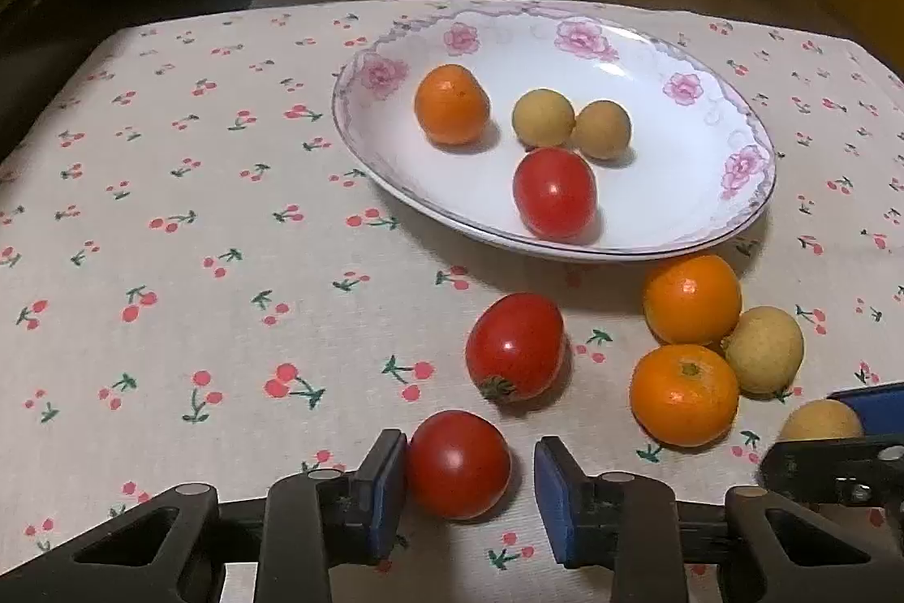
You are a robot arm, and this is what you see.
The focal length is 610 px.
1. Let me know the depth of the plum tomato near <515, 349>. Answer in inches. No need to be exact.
7
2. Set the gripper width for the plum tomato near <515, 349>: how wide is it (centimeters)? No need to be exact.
3
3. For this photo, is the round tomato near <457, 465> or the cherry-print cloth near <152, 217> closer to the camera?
round tomato
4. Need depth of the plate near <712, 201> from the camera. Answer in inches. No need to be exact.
9
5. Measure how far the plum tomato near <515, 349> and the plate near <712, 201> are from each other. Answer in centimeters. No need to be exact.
12
